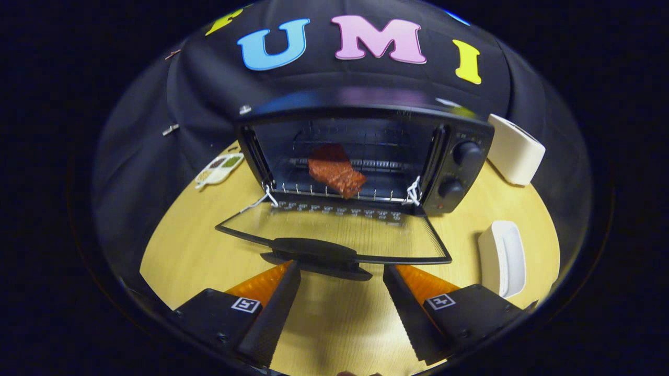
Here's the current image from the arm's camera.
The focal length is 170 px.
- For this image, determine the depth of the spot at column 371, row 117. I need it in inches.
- About 6.0 in from the camera.
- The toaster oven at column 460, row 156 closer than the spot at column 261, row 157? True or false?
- True
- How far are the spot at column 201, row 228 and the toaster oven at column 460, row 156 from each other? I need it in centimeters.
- The distance is about 50.1 cm.
